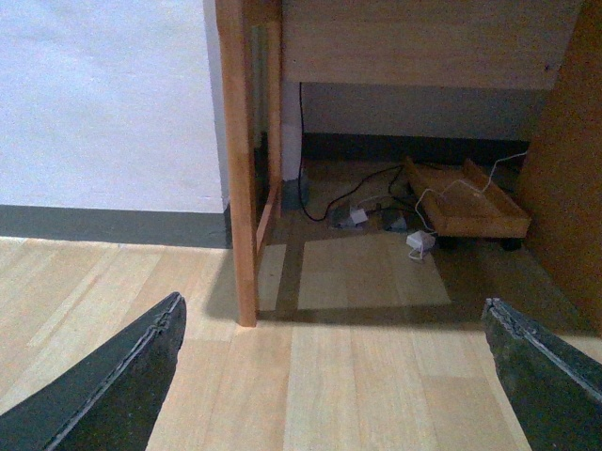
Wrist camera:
Of the desk leg located at <236, 160> and pixel <112, 149>, the more remote from the camera is pixel <112, 149>.
From where the picture was taken, pixel <547, 429> is about 78 mm away.
Pixel <71, 248> is at a depth of 1031 mm.
